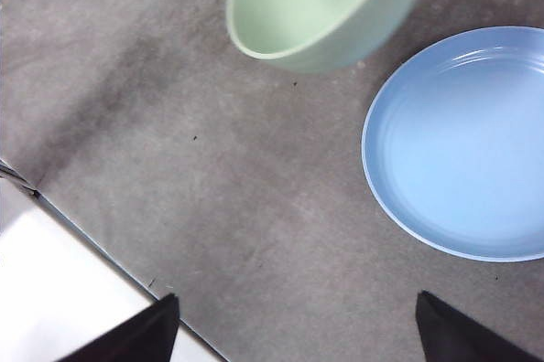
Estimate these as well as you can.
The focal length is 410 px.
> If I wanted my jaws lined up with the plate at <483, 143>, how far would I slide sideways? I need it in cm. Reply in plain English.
To line the gripper up with the plate at <483, 143>, it needs to move 15.3 centimeters right.
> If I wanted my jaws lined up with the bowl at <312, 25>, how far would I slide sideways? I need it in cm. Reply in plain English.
To line the gripper up with the bowl at <312, 25>, it needs to move 1.3 centimeters right.
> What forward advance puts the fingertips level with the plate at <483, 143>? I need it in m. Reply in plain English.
Measured along the approach axis, the fingertips are short of the plate at <483, 143> by 0.235 meters.
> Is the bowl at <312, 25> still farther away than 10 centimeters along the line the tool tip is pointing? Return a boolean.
true
